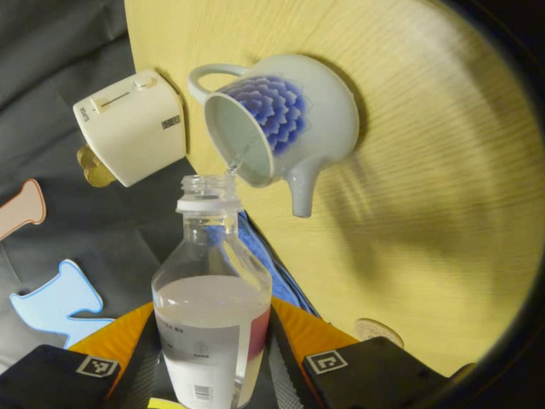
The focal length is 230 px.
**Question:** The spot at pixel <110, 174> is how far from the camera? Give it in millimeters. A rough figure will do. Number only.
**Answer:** 348

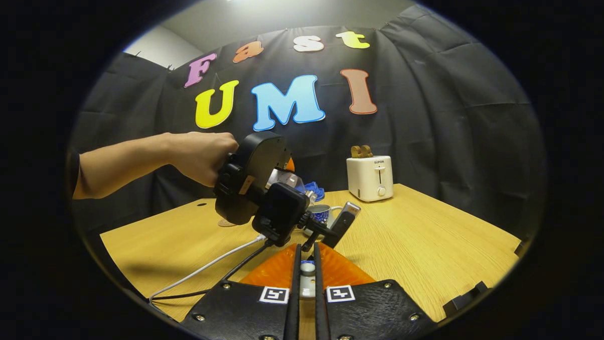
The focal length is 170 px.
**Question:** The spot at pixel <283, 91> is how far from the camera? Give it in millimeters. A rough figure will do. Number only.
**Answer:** 719

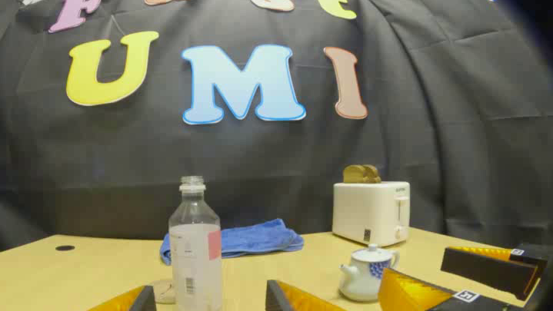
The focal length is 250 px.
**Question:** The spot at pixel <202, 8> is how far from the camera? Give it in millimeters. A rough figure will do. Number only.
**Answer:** 773

